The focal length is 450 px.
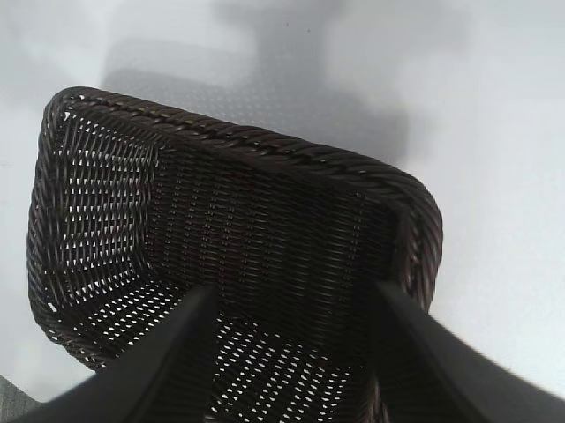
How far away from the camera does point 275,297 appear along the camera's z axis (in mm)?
367

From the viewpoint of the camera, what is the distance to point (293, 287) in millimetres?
361

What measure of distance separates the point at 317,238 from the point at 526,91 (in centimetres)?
17.3

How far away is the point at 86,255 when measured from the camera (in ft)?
1.27

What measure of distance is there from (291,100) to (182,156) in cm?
11.4

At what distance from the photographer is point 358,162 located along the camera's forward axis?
0.766 ft

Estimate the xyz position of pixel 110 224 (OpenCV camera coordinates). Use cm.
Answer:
(-15.2, 2.0, 39.8)

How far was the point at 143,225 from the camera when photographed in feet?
1.38

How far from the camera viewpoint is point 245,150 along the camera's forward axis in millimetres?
263

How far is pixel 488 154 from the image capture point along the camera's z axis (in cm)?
30.4

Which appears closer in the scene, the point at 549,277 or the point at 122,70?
the point at 549,277

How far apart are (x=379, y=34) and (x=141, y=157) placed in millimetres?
225

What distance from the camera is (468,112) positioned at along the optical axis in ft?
1.01

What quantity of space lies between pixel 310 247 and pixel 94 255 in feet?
0.61

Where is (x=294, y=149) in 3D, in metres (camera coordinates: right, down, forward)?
(0.005, -0.029, 0.248)

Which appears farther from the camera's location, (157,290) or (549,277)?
(157,290)

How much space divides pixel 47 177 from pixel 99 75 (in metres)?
0.13

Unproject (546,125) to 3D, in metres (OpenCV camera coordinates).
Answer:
(0.166, -0.049, 0.290)

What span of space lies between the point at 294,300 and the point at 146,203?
16.6 centimetres

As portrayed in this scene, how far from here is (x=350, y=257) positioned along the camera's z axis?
339mm
